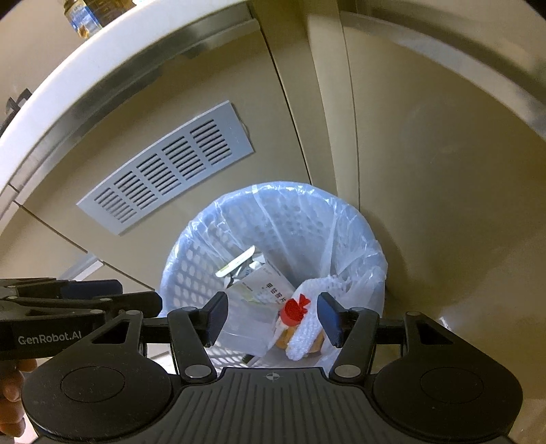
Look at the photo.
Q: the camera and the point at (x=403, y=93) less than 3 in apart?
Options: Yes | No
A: No
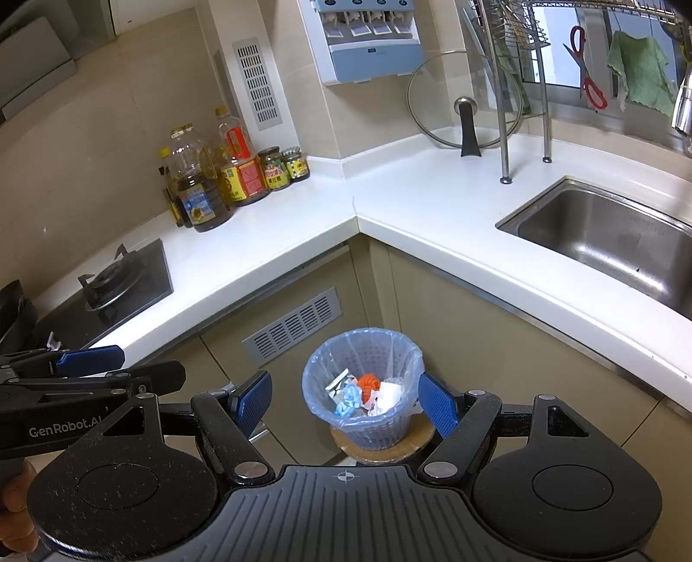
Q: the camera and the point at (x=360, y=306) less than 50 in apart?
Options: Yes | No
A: Yes
